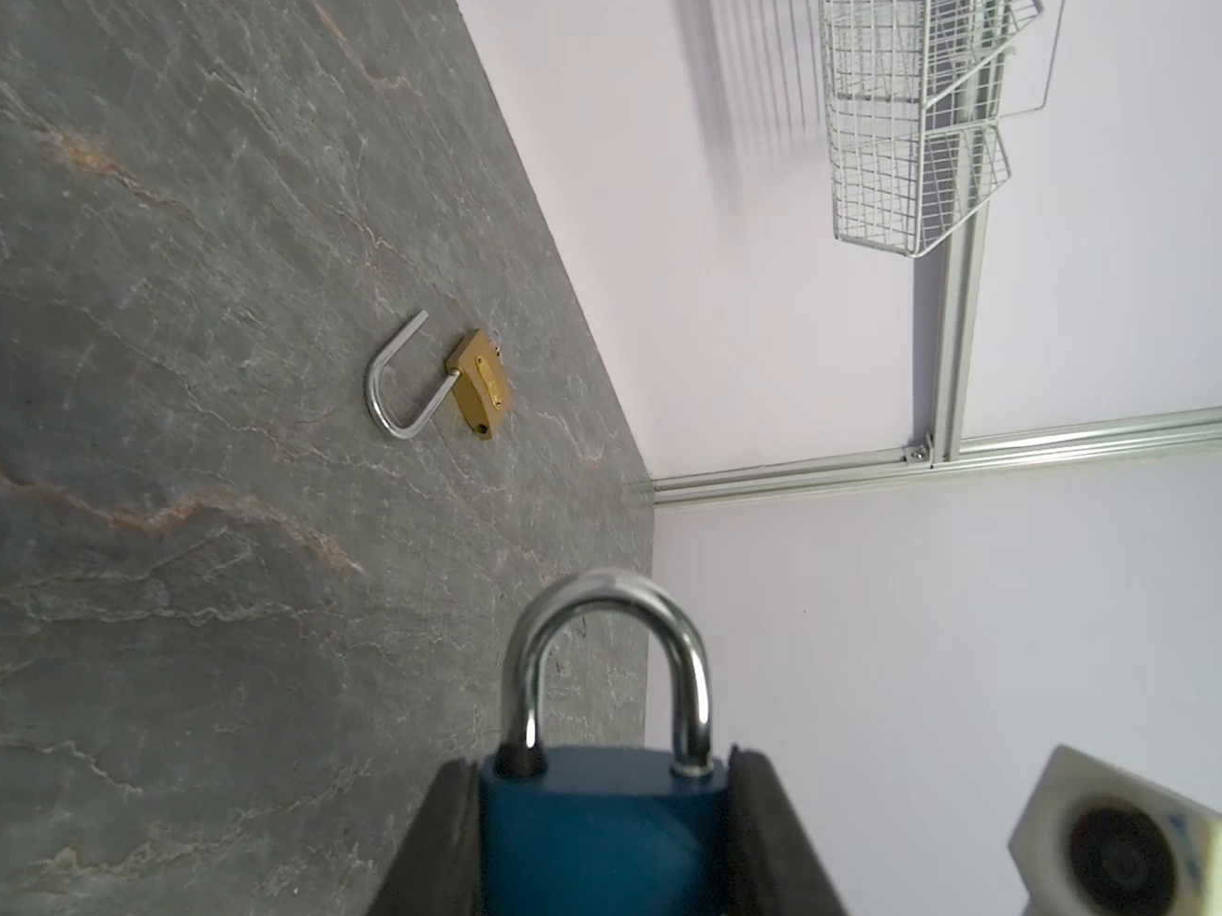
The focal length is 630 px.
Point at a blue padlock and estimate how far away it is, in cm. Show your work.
Position in the image: (606, 824)
Endpoints: (481, 789), (727, 789)
Size in pixels = 727 - 481 = 246 px
Actual size ≈ 3.3 cm
Depth = focal length · actual size / size in pixels = 630 · 3.3 / 246 = 8.5 cm
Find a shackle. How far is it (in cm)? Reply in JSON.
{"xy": [606, 590], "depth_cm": 9.2}
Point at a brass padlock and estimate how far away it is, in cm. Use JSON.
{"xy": [481, 391], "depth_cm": 41.0}
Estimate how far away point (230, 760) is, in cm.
22.8
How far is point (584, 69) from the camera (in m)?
0.550
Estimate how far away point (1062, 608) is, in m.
0.718
